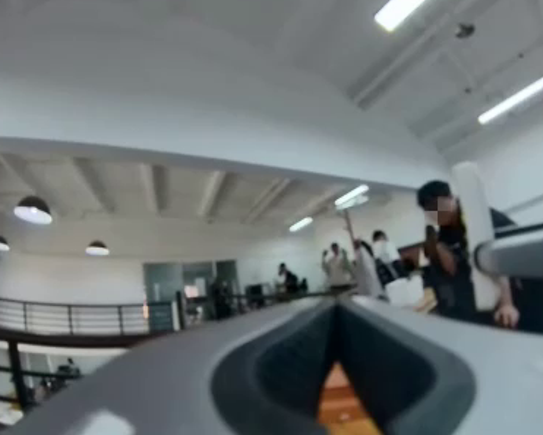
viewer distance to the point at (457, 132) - 3.37 m.
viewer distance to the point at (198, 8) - 1.77 m.
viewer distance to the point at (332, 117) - 2.47 m.
